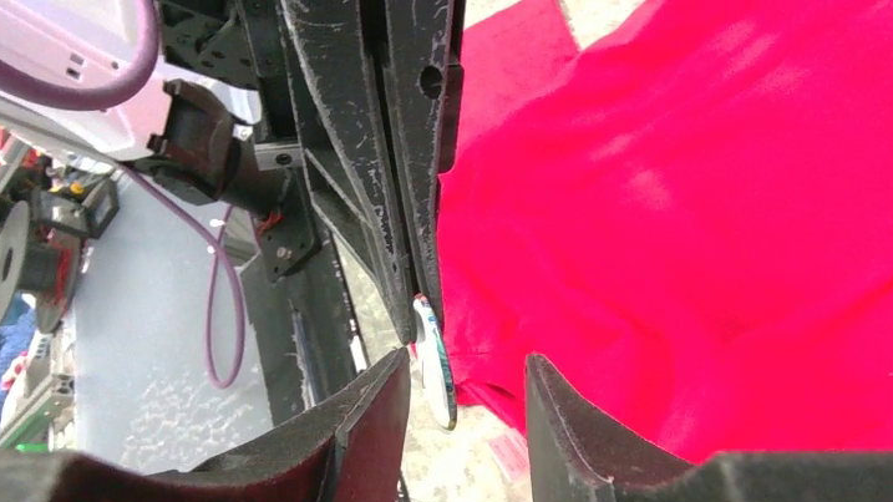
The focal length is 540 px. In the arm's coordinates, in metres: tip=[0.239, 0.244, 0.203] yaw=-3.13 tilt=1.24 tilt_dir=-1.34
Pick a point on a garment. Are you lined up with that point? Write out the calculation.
Garment: at (722, 212)
Going straight down, the gripper lands at: (648, 411)
Gap right in the picture: about 0.046 m
Gap up in the picture: about 0.110 m
Picture right, in the arm's axes = (cos(yaw), sin(yaw)) = (cos(-3.13), sin(-3.13)) = (-1.000, -0.012)
Picture up, in the arm's axes = (-sin(yaw), cos(yaw)) = (0.012, -1.000)
Move = gap right * picture right + gap up * picture up = 0.046 * (-1.000, -0.012) + 0.110 * (0.012, -1.000) = (-0.045, -0.111) m
New position = tip + move = (0.239, 0.244) + (-0.045, -0.111) = (0.194, 0.133) m
Length of the move = sqrt((-0.045)^2 + (-0.111)^2) = 0.120 m
Lined up (within 0.02 m)? 0.120 >= 0.02, so no
